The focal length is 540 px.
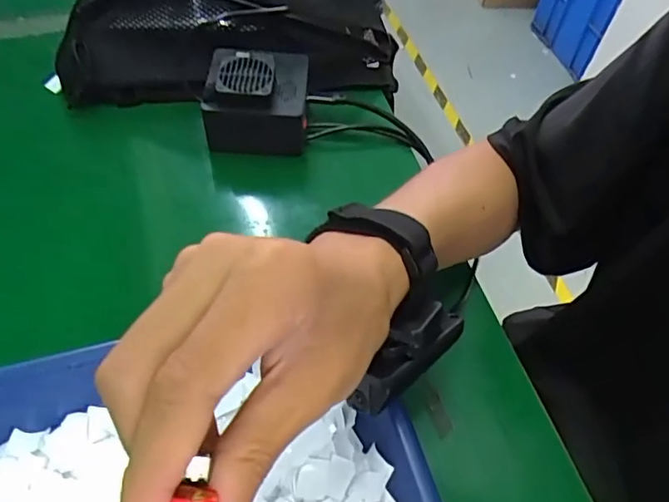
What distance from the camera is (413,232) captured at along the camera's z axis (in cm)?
24.2

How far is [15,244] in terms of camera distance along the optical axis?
61.7 centimetres

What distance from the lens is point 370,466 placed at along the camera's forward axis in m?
0.282

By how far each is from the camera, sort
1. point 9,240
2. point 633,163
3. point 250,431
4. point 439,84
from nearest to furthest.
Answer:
point 250,431
point 633,163
point 9,240
point 439,84

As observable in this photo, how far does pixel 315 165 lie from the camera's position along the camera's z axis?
18.24 inches

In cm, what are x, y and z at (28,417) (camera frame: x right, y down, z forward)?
(-16.9, 9.2, 29.7)

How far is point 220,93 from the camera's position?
1.273 ft

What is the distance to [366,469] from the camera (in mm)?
282

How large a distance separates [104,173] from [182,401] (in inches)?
19.18

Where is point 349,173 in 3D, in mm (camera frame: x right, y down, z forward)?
(14, -68, 470)

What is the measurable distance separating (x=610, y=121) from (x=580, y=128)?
0.077ft

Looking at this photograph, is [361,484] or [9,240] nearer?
[361,484]

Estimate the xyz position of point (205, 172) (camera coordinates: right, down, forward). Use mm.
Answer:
(-139, -85, 577)

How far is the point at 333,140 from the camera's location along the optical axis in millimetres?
447

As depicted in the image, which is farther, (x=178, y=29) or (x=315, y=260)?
(x=178, y=29)

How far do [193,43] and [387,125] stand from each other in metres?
0.176

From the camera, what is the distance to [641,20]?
56.07 inches

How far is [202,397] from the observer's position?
0.460 feet

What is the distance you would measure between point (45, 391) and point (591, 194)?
1.053 ft

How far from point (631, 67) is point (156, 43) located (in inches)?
14.00

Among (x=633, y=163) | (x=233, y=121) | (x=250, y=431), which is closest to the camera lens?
(x=250, y=431)

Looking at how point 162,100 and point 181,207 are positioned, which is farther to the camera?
point 181,207

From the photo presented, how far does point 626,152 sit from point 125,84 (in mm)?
377
